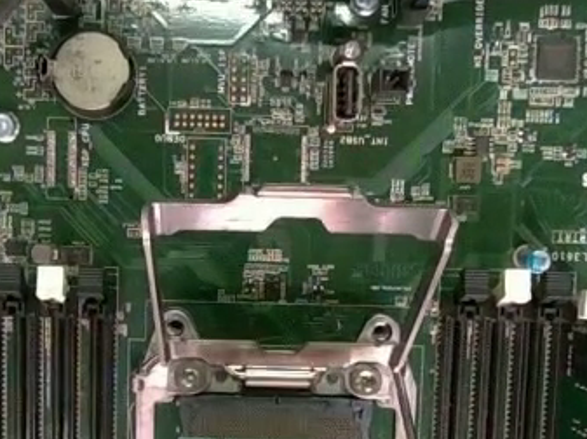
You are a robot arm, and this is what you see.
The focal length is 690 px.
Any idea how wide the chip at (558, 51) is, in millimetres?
Somewhere near 12 millimetres.
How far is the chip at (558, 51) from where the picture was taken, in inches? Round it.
7 inches or so.
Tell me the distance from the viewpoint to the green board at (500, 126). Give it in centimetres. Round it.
The depth is 18 centimetres.
